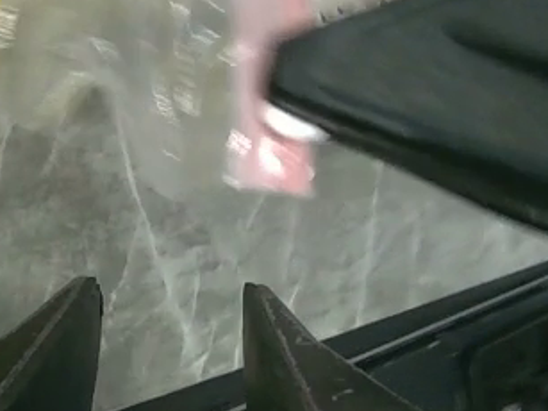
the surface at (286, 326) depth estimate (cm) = 11.5
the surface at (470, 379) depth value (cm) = 37.6
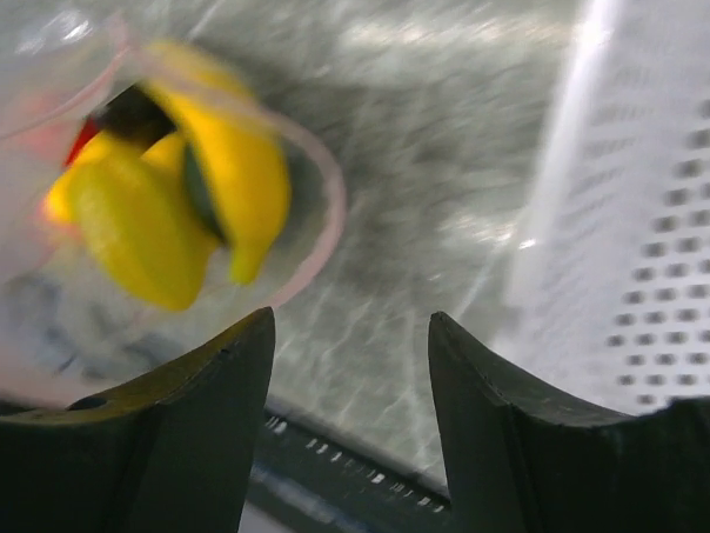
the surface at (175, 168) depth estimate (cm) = 27.8
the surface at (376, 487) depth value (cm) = 35.0
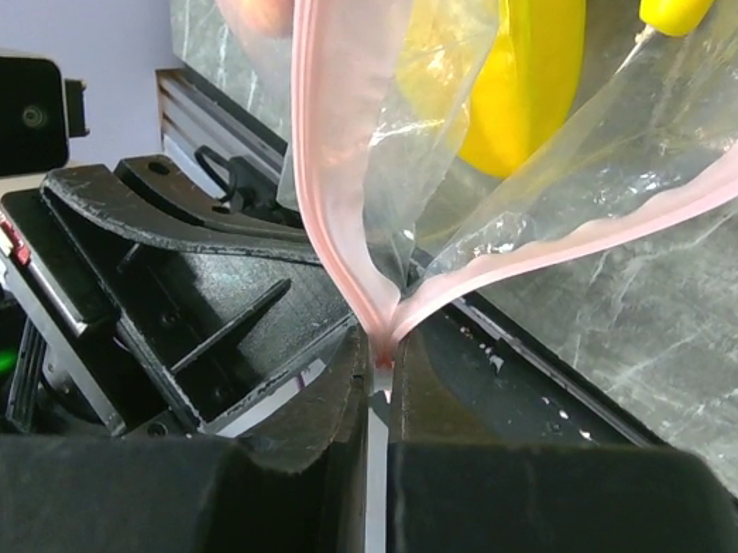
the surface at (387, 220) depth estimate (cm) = 15.3
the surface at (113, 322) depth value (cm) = 17.9
